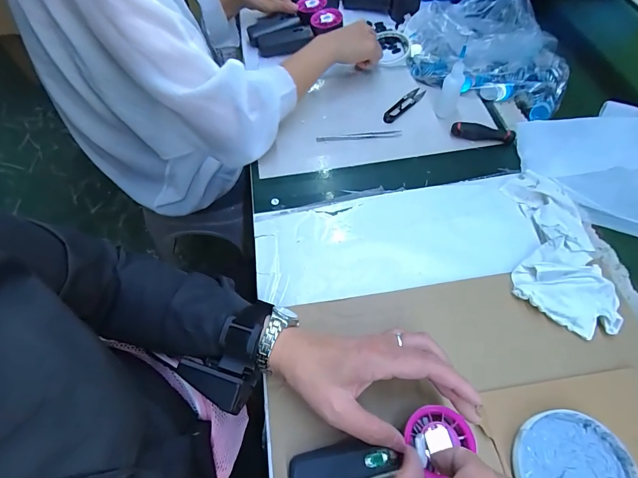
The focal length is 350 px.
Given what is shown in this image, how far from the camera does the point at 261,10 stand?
0.685 m

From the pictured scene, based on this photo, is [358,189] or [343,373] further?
[358,189]

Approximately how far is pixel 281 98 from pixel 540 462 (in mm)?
515

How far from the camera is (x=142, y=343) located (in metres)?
0.329

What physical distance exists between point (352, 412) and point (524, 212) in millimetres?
361

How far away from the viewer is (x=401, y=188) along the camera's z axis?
499 millimetres

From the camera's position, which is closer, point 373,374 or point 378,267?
point 373,374

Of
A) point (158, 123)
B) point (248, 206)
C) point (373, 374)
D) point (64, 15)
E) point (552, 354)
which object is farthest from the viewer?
point (248, 206)

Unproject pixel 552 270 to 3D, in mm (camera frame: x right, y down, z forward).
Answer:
(265, 36, 397)

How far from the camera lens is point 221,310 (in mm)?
330

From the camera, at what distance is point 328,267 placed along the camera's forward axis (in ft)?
1.437

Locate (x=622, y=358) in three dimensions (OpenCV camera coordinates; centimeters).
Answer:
(31.7, 12.5, 36.2)

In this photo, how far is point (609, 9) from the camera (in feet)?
2.525

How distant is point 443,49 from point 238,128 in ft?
1.319

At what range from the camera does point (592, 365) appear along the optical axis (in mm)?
363

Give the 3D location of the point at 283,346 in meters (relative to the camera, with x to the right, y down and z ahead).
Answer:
(-0.031, 0.097, 0.315)

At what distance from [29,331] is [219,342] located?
0.540 feet

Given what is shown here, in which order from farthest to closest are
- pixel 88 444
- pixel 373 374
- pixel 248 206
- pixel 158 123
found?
pixel 248 206 > pixel 158 123 > pixel 373 374 > pixel 88 444

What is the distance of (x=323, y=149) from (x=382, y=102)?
0.462 feet

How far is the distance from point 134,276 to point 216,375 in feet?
0.399

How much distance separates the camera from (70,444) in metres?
0.176

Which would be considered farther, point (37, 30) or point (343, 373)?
point (37, 30)

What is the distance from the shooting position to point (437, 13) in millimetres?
595
